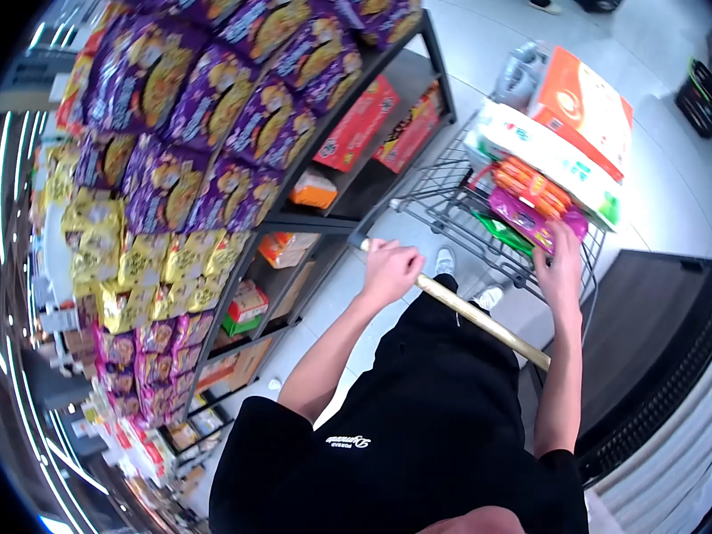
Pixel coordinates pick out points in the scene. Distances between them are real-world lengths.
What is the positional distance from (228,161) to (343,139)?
0.440 meters

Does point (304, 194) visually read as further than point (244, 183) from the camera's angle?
Yes

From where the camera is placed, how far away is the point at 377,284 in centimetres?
44.5

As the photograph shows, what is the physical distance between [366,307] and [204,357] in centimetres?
101.0

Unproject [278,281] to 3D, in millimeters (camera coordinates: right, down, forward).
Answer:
(-367, 68, 1251)

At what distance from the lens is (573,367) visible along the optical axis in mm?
302

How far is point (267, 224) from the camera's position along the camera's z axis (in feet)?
2.596

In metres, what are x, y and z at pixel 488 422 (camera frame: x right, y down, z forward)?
(0.167, 0.202, 0.279)

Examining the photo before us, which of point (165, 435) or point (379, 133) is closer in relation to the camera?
point (379, 133)

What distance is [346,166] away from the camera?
3.075 ft

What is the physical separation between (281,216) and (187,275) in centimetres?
33.8

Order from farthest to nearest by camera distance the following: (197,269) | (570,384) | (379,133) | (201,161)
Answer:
(379,133), (197,269), (201,161), (570,384)

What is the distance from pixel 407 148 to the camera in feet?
3.777

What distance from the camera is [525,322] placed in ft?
3.707

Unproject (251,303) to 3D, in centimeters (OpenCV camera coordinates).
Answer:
(-49.3, 16.8, 120.7)

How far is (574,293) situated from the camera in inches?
12.60

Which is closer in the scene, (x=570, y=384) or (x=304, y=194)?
(x=570, y=384)

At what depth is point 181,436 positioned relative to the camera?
1.994 m

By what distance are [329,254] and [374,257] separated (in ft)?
3.486

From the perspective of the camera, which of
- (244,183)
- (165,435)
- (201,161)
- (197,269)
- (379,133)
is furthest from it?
(165,435)

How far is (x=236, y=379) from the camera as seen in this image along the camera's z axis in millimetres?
1876

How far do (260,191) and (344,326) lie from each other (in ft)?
1.398

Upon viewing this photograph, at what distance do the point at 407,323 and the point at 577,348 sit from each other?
1.330 feet
